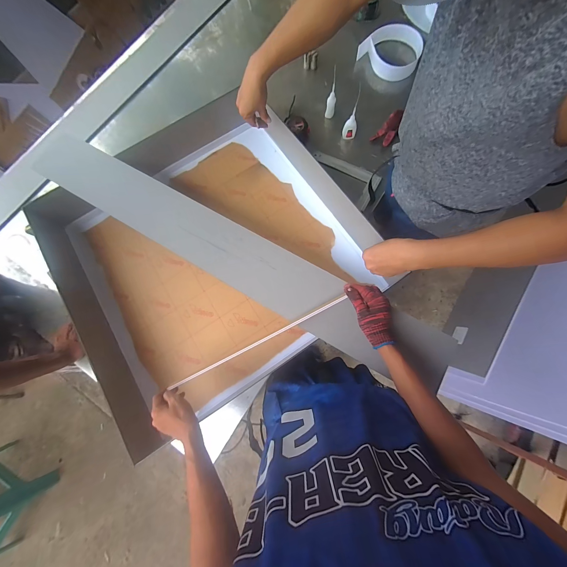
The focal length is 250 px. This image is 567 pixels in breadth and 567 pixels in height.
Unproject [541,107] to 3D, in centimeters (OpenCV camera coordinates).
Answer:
(33.2, -22.7, 32.2)

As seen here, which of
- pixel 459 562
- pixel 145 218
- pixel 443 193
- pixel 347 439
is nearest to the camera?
pixel 459 562

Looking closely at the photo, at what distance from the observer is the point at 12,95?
3.876 ft

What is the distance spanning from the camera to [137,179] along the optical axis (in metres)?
0.704

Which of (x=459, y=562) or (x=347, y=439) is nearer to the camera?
(x=459, y=562)

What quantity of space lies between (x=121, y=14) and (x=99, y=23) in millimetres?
129

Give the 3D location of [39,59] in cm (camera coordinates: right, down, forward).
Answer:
(-116.0, -106.6, 119.0)

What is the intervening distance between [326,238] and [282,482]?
633mm

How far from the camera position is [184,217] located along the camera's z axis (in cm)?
67.7

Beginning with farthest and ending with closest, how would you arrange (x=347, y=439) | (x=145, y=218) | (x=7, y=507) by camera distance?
(x=7, y=507)
(x=145, y=218)
(x=347, y=439)

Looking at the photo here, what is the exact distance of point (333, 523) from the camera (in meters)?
0.226

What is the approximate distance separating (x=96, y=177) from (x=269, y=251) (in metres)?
0.541

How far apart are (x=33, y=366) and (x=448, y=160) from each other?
42.20 inches

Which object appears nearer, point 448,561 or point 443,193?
point 448,561

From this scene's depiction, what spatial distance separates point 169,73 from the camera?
101.1cm

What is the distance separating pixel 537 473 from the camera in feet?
2.912

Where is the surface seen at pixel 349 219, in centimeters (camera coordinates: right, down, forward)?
(18.8, -18.4, 71.4)

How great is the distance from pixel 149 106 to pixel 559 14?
3.890 feet

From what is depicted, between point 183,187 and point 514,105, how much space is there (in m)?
0.827

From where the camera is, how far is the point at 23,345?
75.1cm

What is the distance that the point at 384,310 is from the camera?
0.525 m

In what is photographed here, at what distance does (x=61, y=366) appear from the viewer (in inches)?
27.56

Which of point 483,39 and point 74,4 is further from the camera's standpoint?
point 74,4
